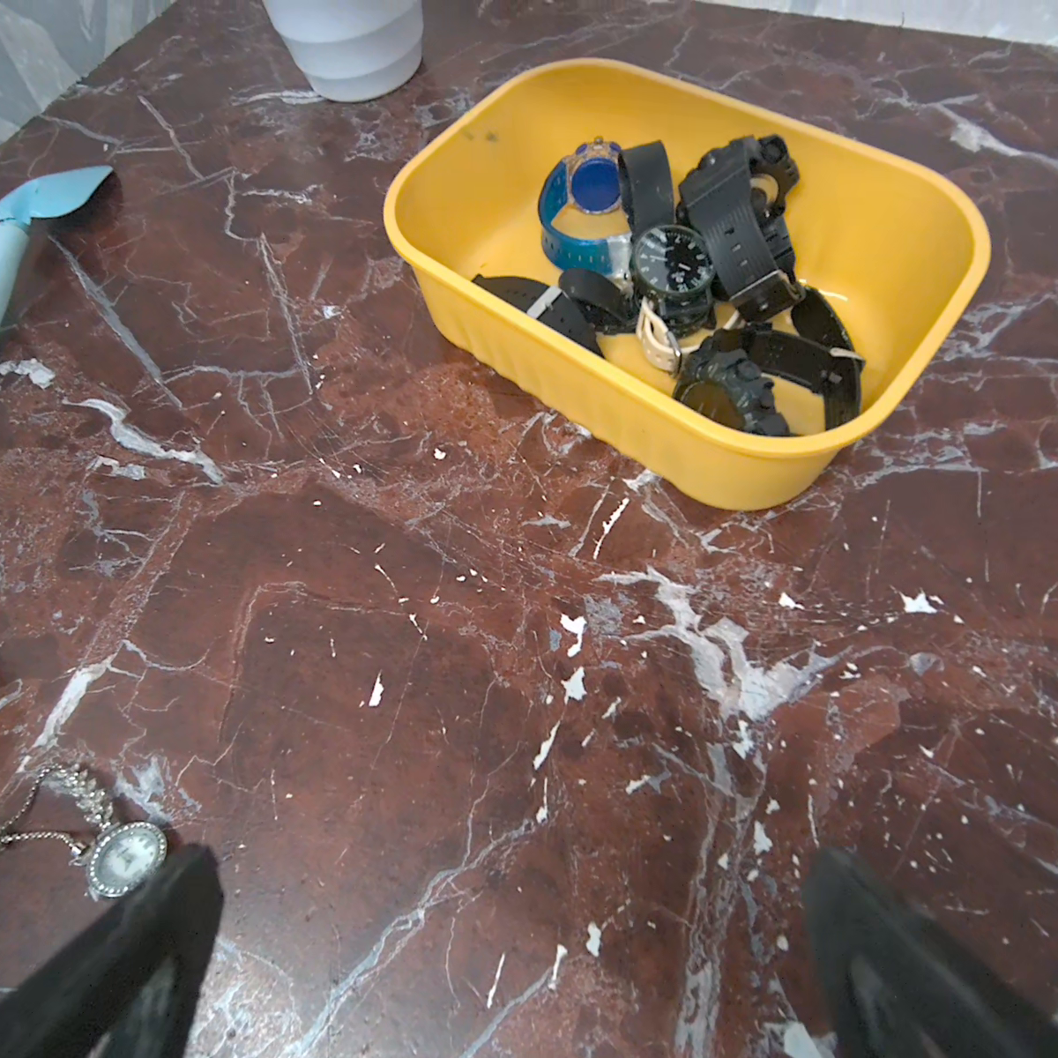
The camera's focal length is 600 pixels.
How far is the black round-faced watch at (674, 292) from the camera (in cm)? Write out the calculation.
Physical span ≈ 5.0 cm
Opposite edges: (674, 225), (674, 333)
Apparent span = 333 - 225 = 108 px
Distance = focal length * physical span / apparent span = 600 * 5.0 / 108 = 27.8 cm
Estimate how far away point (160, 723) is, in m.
0.257
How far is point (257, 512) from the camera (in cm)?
29.9
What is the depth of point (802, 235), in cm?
30.1
